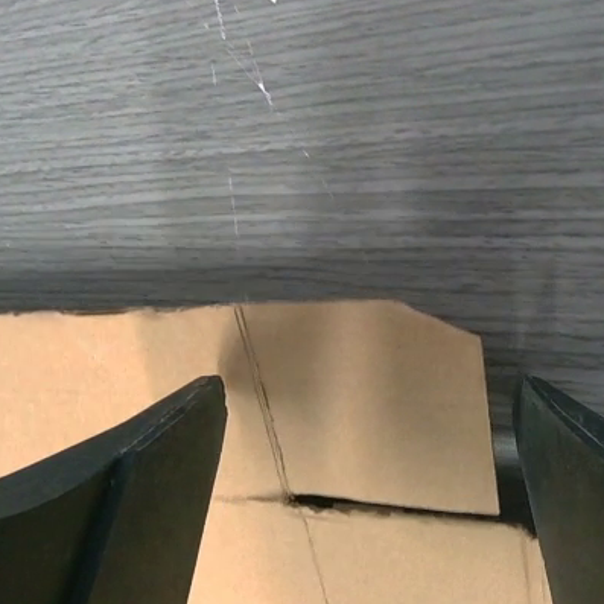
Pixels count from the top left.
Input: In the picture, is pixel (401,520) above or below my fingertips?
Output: below
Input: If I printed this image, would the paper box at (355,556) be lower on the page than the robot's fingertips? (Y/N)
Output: Y
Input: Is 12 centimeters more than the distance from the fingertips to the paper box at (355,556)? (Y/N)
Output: Y
